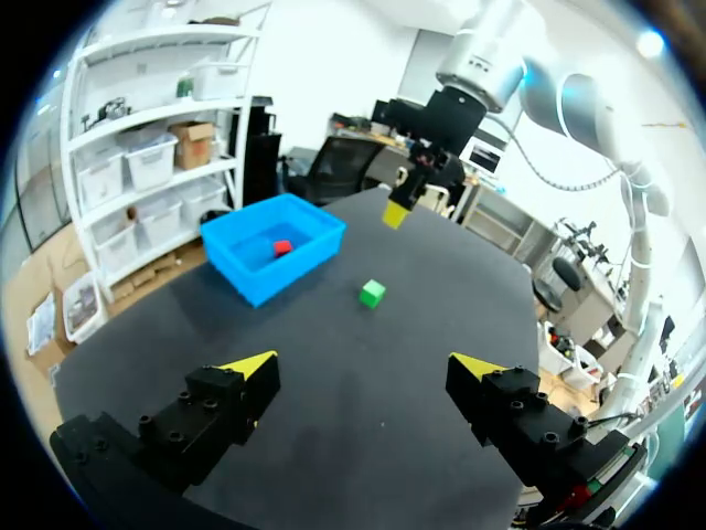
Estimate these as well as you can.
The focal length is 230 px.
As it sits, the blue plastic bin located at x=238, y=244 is 7.0 cm tall.
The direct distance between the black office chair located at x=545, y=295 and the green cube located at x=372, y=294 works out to 149.5 cm.
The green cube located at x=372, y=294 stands 2.8 cm high.
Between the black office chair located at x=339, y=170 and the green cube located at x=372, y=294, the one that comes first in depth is the green cube.
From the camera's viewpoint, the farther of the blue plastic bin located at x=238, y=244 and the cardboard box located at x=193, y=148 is the cardboard box.
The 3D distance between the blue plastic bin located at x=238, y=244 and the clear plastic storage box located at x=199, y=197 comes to 123.4 cm.
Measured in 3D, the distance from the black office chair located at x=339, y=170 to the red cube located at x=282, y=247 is 110.9 cm.
